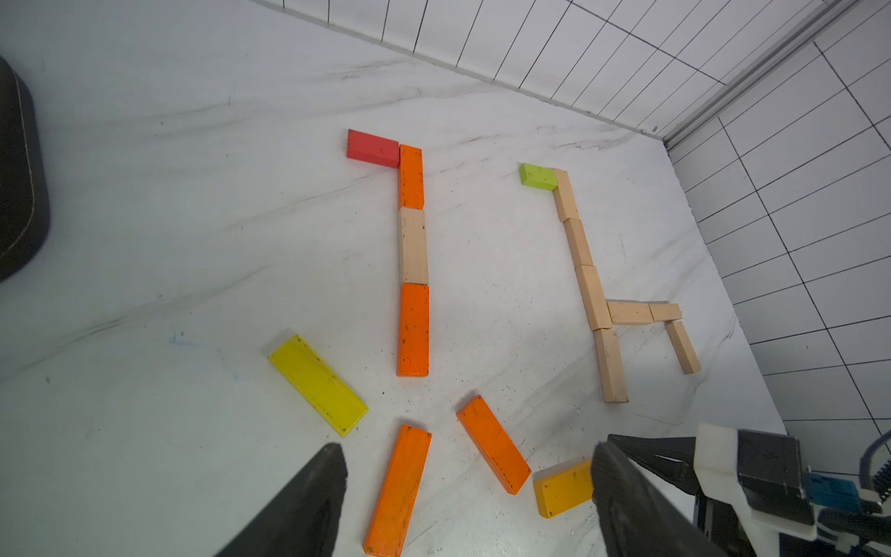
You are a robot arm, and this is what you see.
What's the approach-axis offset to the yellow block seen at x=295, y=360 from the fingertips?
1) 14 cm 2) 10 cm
1
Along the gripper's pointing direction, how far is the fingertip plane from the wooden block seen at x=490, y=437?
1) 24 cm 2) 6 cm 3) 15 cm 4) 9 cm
3
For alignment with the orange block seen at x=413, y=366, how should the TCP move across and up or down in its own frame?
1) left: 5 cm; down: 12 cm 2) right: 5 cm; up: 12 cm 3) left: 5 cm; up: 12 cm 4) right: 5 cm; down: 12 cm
1
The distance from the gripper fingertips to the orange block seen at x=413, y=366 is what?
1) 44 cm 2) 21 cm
2
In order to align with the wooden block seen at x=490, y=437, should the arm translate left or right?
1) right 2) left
1
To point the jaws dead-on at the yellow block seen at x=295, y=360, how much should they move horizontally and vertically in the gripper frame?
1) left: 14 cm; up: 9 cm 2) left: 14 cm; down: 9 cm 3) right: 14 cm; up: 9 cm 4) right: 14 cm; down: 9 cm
2
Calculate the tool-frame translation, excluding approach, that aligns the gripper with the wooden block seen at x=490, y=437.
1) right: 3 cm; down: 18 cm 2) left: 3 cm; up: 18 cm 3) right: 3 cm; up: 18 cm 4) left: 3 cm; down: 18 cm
1
